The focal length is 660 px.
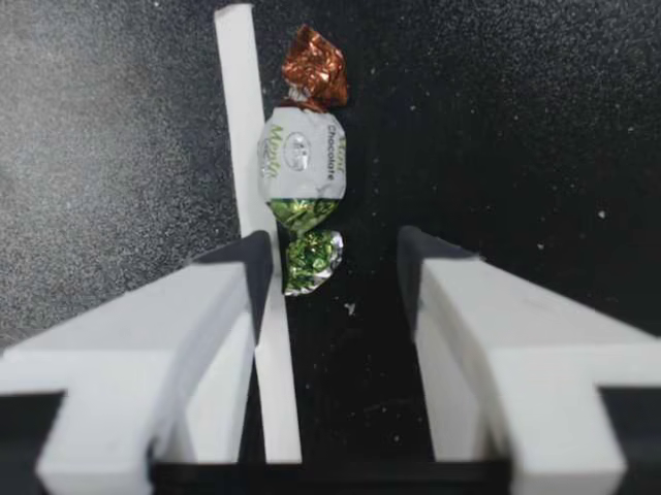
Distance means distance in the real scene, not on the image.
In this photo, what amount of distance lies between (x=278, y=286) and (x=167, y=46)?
0.066 meters

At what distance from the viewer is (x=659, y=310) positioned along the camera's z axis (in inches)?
6.51

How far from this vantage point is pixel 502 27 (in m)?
0.162

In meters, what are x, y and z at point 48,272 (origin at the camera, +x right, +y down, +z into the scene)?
(-0.073, 0.004, 0.172)

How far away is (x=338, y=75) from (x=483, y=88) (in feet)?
0.121

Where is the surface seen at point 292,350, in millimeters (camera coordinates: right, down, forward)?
(-9, 24, 169)

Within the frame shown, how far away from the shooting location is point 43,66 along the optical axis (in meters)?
0.167

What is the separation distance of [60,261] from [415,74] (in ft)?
0.338

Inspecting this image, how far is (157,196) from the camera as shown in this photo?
168 millimetres

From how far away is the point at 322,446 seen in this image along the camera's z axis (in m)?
0.171

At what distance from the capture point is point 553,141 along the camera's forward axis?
0.163 meters

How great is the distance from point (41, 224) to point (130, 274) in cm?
2.7

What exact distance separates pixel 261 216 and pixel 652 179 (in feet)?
0.320

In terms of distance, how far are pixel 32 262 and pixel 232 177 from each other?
0.188ft

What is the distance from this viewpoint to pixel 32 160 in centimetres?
17.0

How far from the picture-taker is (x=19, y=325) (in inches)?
6.81

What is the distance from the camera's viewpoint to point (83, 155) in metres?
0.168

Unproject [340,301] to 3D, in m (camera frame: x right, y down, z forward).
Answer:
(0.003, 0.011, 0.168)
